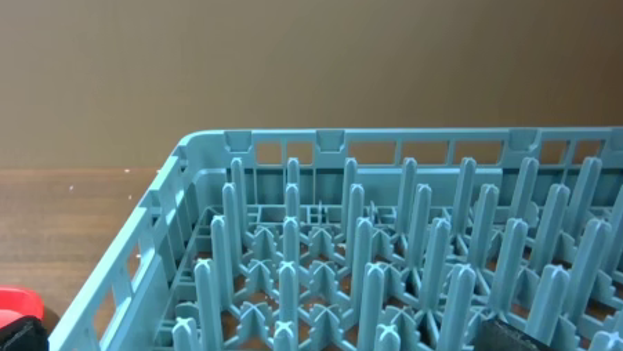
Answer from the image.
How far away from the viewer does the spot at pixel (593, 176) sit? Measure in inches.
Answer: About 17.1 in.
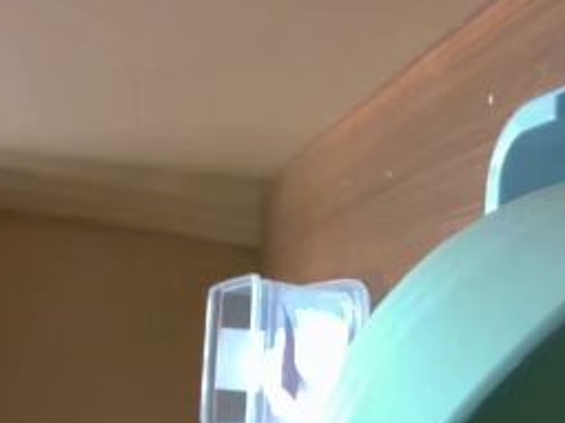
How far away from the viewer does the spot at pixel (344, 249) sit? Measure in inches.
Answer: About 29.0 in.
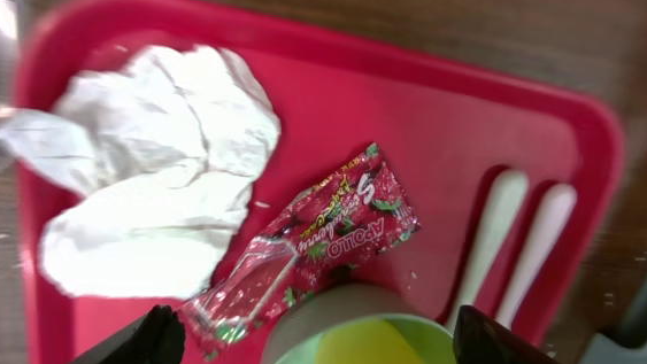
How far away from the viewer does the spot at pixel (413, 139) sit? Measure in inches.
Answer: About 7.8 in.
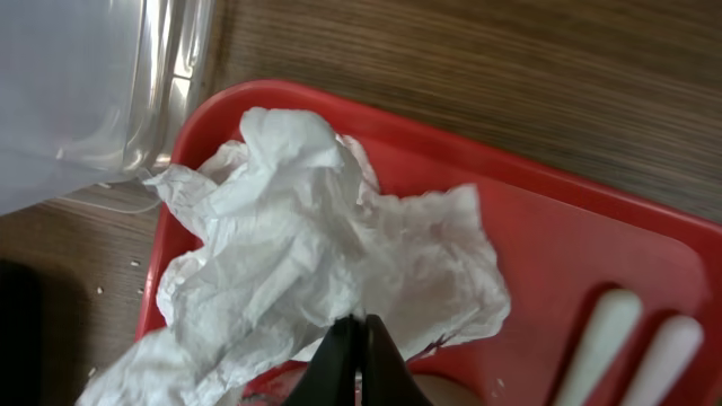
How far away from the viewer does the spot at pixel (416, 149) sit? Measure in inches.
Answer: About 7.1 in.
